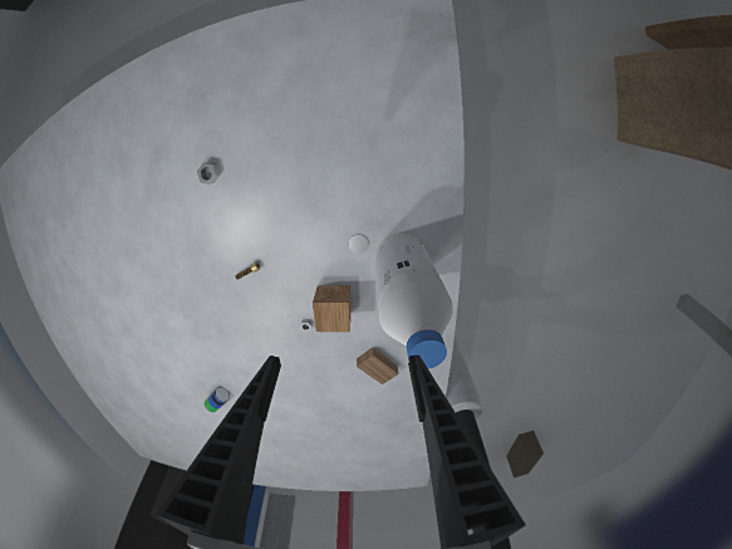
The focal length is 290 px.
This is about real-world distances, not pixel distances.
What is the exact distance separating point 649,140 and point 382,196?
48.50 inches

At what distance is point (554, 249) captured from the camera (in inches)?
42.92

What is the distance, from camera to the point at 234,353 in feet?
1.474

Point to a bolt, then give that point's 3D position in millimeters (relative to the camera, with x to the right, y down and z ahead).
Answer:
(249, 270), at (-158, -5, 369)

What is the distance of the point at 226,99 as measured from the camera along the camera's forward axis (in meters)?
0.277

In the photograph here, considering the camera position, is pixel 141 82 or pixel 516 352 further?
pixel 516 352

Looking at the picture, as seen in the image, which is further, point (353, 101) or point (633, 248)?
point (633, 248)

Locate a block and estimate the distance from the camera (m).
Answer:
(332, 308), 0.354 m

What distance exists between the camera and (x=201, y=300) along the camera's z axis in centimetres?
40.2

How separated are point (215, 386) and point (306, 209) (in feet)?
1.333

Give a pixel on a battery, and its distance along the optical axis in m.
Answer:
[216,400], 0.464 m

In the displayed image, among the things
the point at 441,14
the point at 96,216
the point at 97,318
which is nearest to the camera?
the point at 441,14

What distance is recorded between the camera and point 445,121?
0.969 ft

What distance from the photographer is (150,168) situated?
1.011ft

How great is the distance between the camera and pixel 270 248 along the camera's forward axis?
365 mm

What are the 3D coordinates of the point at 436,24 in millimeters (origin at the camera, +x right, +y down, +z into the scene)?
(82, -290, 240)

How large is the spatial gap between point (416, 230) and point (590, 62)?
1255 millimetres

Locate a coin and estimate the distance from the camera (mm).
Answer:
(358, 244), 362 mm

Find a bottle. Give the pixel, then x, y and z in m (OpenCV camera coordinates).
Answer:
(412, 298), at (0.038, 0.020, 0.235)

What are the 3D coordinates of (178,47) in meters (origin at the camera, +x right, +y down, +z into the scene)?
(-0.244, -0.293, 0.236)

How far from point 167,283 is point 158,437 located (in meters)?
0.633

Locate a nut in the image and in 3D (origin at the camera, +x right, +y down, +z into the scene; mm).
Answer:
(305,328), at (-89, 80, 416)

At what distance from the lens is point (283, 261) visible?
14.73 inches
